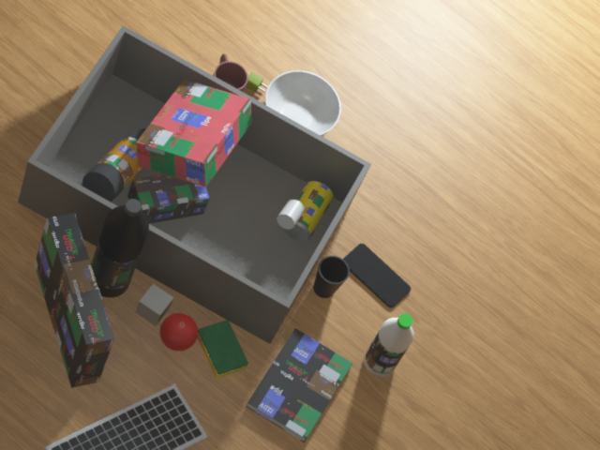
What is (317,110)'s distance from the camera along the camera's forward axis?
4568 millimetres

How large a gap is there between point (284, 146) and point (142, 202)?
34.5 centimetres

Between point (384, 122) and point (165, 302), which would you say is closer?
point (165, 302)

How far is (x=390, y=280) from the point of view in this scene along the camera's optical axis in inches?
173.28

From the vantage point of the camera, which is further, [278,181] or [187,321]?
[278,181]

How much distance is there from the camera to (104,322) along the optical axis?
3.979 metres

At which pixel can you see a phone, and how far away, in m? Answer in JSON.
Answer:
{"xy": [377, 276], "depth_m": 4.399}

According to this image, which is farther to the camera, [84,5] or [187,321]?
[84,5]

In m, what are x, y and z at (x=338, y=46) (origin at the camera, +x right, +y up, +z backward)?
(0.088, 0.403, -4.674)

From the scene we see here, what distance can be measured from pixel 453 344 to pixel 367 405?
250 mm

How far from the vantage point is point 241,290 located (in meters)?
4.156

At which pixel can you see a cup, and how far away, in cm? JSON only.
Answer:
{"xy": [330, 276], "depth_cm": 435.8}

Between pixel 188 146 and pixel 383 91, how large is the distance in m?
0.615

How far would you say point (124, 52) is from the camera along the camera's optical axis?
14.465ft

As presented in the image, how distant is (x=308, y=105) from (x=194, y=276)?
0.575 metres

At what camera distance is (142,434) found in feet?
13.424

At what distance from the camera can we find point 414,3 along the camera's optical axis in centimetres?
478.3

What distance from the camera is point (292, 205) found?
4319 millimetres

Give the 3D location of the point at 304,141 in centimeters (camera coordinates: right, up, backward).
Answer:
(0.9, 17.7, -436.2)
